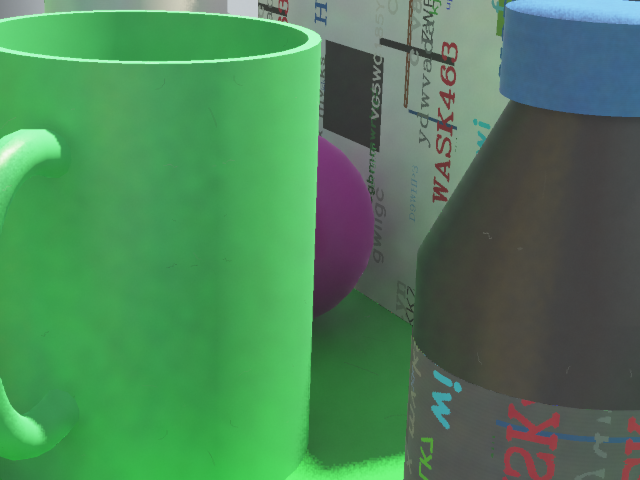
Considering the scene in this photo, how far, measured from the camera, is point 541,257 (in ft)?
0.575

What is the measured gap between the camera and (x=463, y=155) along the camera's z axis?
0.376 metres

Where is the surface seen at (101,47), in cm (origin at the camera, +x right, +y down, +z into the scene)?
(-6.0, -5.3, 33.6)

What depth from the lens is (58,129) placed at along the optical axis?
10.45 inches

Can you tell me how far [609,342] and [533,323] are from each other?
1.1cm

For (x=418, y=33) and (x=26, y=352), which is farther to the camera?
(x=418, y=33)

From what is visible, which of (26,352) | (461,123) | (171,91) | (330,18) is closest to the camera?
(171,91)

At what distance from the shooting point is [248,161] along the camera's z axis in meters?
0.275

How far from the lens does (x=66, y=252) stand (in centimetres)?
27.4

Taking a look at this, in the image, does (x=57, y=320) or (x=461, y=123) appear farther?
(x=461, y=123)

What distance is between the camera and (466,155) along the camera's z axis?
37.4 cm

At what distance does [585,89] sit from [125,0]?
0.266 metres

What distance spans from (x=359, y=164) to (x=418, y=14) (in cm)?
6.5

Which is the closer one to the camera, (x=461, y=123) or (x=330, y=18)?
(x=461, y=123)

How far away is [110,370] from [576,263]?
0.139 m

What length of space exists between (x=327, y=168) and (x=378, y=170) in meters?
0.042

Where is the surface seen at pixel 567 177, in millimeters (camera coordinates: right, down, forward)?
(35, -9, 176)

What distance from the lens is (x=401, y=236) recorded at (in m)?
0.413

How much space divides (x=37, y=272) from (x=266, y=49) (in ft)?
0.299

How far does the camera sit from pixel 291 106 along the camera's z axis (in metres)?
0.282

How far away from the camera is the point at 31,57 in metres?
0.263

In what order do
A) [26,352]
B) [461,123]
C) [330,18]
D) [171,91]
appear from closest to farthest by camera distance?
1. [171,91]
2. [26,352]
3. [461,123]
4. [330,18]

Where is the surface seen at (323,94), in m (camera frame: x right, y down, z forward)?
(0.001, -0.053, 0.450)
